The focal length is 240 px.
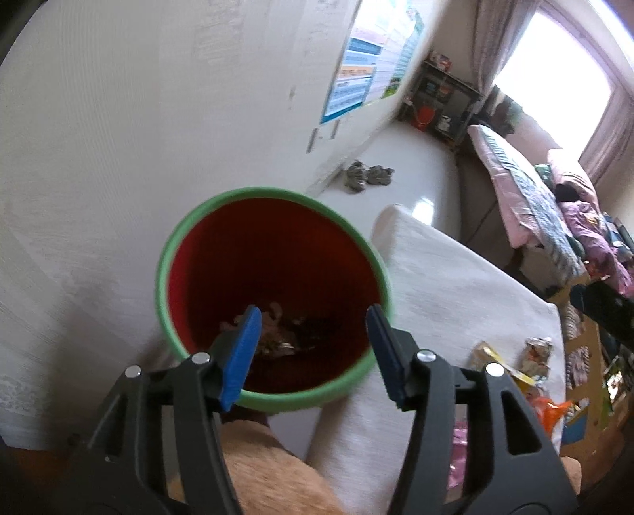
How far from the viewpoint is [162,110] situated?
207 mm

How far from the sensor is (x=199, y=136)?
29.2cm

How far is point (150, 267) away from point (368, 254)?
33.8 centimetres

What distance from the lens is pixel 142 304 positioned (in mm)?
349

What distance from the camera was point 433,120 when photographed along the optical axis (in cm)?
208.1

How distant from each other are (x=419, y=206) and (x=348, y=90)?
77.7 cm

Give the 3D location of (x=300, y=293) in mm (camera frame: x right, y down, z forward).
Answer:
(-23, 68, 375)

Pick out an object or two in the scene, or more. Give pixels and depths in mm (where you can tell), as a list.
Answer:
- white table (455,285): 325 mm
- tan furry cushion (269,467)
- bed (534,185)

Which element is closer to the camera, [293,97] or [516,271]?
[293,97]

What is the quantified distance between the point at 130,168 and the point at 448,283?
1.489 ft

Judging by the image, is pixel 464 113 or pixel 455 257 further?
pixel 464 113

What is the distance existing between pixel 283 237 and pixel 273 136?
26.9 centimetres

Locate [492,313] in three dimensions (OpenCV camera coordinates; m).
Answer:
(0.291, 0.105, 0.313)

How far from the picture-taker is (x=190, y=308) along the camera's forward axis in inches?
10.53

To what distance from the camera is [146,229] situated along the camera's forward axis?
290mm

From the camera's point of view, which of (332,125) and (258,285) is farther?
(332,125)

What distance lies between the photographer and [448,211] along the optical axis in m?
1.288

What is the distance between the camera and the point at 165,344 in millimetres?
484
